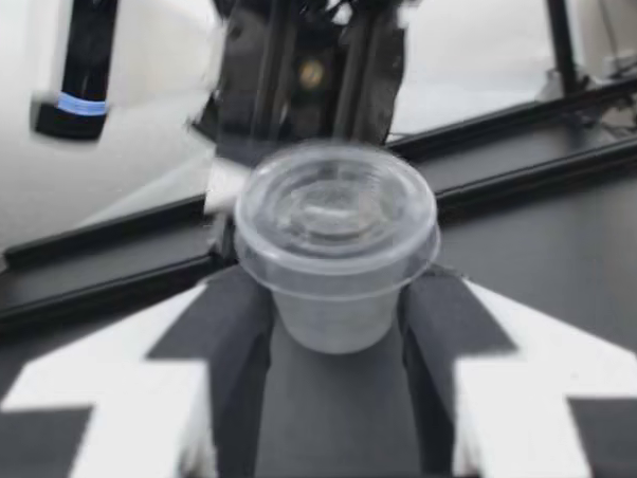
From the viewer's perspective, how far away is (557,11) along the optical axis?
2.343ft

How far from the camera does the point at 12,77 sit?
2.809ft

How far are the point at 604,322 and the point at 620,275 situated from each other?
0.174ft

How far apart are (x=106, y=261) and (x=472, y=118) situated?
444mm

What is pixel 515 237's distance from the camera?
54.8cm

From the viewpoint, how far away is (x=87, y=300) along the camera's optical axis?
2.211 ft

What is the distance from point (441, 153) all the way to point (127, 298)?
0.36 m

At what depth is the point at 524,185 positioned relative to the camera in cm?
61.0

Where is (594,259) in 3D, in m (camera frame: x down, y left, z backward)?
(0.015, -0.203, -0.490)

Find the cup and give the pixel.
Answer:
[335,242]

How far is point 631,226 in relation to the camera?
0.51m

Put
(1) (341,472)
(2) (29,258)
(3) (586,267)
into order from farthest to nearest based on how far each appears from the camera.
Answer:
(2) (29,258), (3) (586,267), (1) (341,472)

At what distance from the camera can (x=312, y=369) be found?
0.48 m

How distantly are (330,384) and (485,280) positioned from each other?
0.475ft

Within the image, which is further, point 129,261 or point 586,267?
point 129,261

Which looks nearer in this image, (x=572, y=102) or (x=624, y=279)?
(x=624, y=279)

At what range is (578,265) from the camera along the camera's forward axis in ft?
1.60

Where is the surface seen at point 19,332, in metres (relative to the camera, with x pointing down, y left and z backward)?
(0.093, 0.295, -0.680)
